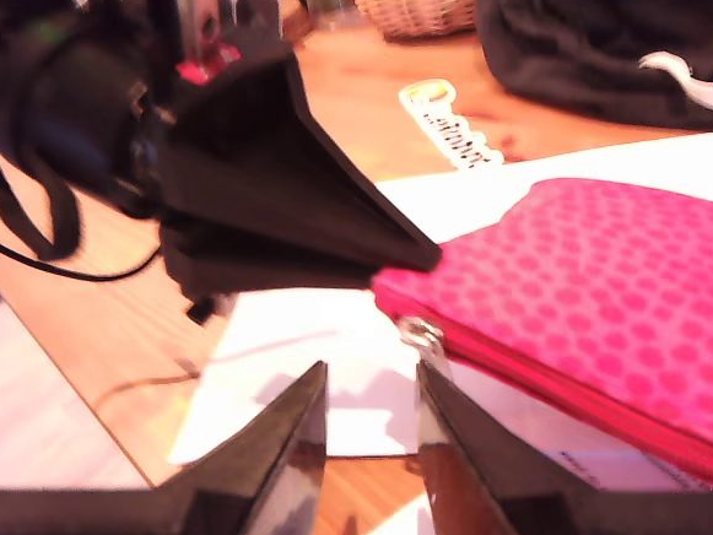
<question>In terms of distance to the camera, which is greater: the spot at pixel (300, 411) or the spot at pixel (549, 399)?</question>
<answer>My answer is the spot at pixel (549, 399).</answer>
<question>Need to know how much deeper the spot at pixel (38, 475) is than the spot at pixel (384, 390).</question>
<answer>That's about 0.891m.</answer>
<question>Estimate the distance between the camera and the spot at pixel (516, 377).</question>
<answer>0.131m.</answer>
<question>Distance of the spot at pixel (436, 182) relative to the spot at pixel (549, 399)?</question>
<answer>Around 0.252m.</answer>
